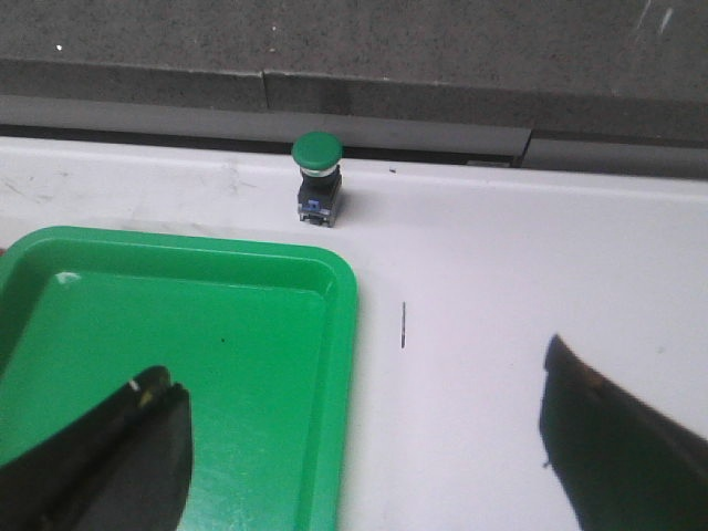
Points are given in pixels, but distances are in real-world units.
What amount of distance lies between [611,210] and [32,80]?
1.615 ft

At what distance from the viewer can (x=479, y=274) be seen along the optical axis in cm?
43.2

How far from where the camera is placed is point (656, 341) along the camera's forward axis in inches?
15.80

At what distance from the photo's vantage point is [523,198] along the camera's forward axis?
0.48 m

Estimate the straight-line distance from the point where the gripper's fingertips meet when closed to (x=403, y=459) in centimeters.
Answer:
25.6

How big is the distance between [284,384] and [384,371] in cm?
7.0

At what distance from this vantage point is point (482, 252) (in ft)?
1.46

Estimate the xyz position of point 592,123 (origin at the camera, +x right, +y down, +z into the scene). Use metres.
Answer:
(0.192, -0.103, 0.436)

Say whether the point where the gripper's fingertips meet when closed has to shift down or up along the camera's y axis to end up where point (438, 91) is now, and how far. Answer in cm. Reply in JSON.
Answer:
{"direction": "up", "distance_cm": 15.7}

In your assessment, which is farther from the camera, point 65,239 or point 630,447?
point 65,239

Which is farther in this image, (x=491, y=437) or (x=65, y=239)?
(x=65, y=239)

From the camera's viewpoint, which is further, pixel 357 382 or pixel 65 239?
pixel 65 239

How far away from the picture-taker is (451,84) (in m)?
0.42

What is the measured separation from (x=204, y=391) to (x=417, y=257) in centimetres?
19.1

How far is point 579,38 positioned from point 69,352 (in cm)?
46.5

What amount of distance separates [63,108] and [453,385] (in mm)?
403

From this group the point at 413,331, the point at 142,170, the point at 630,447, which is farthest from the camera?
the point at 142,170

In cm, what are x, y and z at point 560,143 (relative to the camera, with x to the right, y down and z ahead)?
(18.3, -9.6, 47.8)

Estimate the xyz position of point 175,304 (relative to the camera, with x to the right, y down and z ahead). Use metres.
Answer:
(-0.131, 0.039, 0.408)

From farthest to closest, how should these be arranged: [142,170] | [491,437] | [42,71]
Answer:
1. [142,170]
2. [42,71]
3. [491,437]

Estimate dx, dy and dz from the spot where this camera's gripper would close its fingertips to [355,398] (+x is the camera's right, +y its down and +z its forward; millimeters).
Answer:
(0, 68, 255)

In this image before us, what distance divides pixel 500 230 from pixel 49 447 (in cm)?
41.5

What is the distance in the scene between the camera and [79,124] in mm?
500

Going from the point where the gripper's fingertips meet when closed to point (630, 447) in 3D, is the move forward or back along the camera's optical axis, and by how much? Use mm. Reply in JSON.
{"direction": "back", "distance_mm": 35}

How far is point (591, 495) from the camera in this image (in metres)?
0.10

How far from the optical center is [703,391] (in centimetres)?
38.0

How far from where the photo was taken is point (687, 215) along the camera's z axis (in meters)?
0.47
